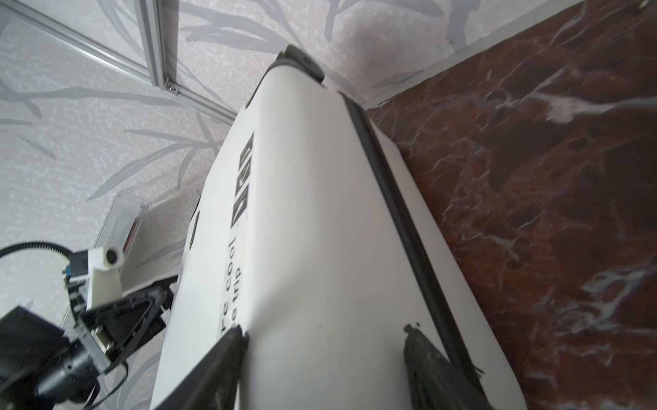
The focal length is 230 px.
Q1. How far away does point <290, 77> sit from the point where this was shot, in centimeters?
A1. The distance from the camera to point <290, 77> is 19.8 cm.

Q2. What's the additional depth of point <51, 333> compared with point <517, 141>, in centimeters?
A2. The difference in camera distance, point <51, 333> minus point <517, 141>, is 6.8 cm.

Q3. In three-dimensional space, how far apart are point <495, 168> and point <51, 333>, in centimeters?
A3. distance from point <495, 168> to point <51, 333> is roughly 54.9 cm

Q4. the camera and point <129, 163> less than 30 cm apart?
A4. no

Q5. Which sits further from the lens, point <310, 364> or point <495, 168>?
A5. As for point <495, 168> and point <310, 364>, the farther away is point <495, 168>.

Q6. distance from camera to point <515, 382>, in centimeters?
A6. From the viewpoint of this photo, point <515, 382> is 16.7 cm away.

